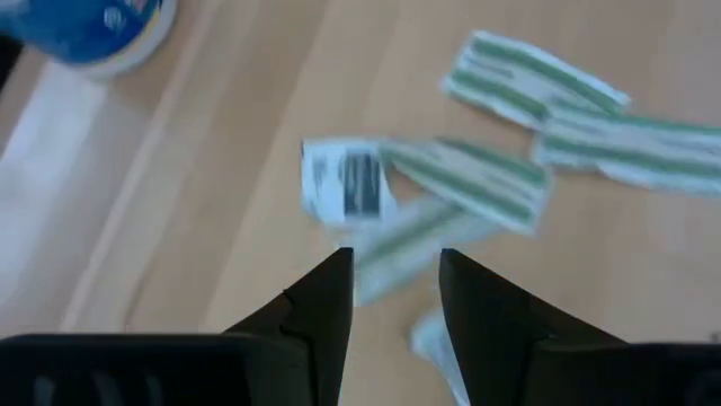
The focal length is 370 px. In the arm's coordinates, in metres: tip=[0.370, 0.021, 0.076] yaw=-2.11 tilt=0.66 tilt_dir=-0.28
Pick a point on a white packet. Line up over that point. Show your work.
White packet: pixel (346, 179)
Spot straight below the gripper: (415, 287)
Offset right in the image: about -0.035 m
Offset up in the image: about 0.059 m
Image right, in the arm's axes = (cos(yaw), sin(yaw)) = (cos(-2.11), sin(-2.11)) = (-0.513, -0.858)
Image up, in the arm's axes = (-sin(yaw), cos(yaw)) = (0.858, -0.513)
Move = offset right * image right + offset up * image up = -0.035 * (-0.513, -0.858) + 0.059 * (0.858, -0.513) = (0.069, 0.000) m
Target = tip + move = (0.370, 0.021) + (0.069, 0.000) = (0.439, 0.021) m
Distance to move = sqrt(0.069^2 + 0.000^2) = 0.069 m
Lined up before the move (within 0.02 m)? 0.069 >= 0.02, so no
